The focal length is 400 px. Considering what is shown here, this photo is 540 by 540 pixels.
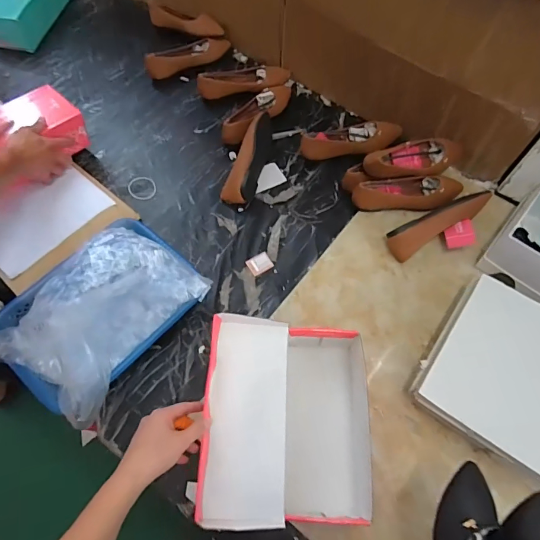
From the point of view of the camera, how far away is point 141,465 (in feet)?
1.512

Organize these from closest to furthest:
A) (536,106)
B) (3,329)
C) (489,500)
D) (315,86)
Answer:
(489,500), (3,329), (536,106), (315,86)

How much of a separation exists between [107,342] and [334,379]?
0.415m

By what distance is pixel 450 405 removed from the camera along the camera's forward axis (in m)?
0.817

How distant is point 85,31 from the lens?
115.1 centimetres

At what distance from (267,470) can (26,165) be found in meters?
0.681

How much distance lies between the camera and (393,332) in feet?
2.497

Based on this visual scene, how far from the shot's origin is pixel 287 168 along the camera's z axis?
952 millimetres

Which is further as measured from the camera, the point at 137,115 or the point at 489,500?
the point at 137,115

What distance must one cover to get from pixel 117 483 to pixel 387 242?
64.1 centimetres

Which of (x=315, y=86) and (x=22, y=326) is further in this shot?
(x=315, y=86)

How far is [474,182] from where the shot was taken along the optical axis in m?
0.929

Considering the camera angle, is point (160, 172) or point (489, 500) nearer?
point (489, 500)

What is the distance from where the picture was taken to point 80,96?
1046 mm

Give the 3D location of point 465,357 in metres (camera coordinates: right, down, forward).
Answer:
(0.390, 0.175, 0.799)

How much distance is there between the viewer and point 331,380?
69.4 cm

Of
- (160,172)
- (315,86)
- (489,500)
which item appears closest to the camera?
(489,500)

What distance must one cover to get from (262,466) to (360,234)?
19.91 inches

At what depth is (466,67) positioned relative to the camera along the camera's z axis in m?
0.782

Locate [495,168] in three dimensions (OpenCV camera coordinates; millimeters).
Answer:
(496, -222, 886)

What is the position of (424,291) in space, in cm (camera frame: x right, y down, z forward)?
(31.2, 4.5, 80.6)

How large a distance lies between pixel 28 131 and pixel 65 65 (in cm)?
45.2

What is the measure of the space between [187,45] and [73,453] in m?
1.062
